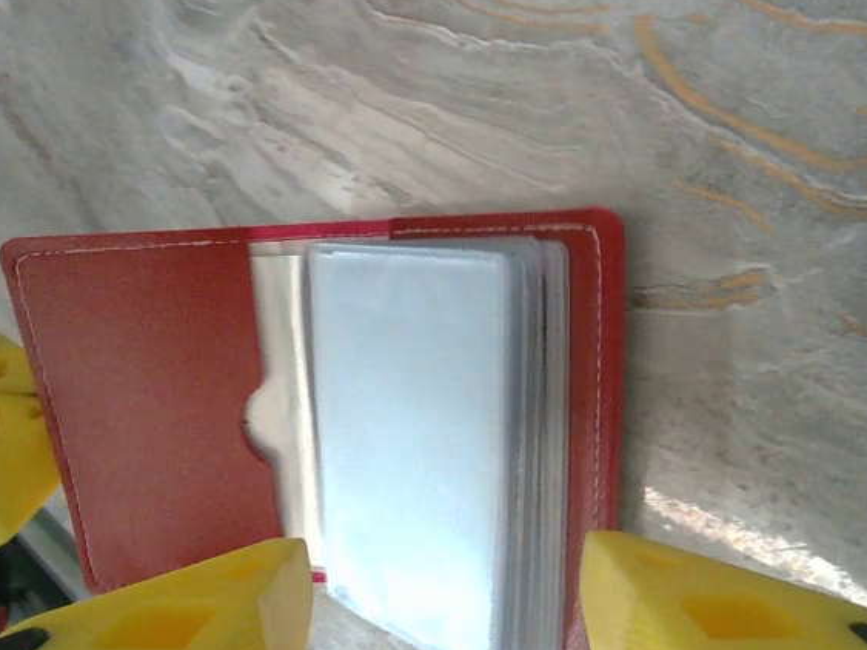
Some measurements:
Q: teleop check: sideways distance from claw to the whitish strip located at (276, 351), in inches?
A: left 1.7
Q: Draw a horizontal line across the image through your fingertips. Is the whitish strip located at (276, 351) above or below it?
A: above
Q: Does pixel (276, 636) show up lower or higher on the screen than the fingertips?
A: lower
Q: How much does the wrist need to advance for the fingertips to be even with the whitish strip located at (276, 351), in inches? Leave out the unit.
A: 2.8
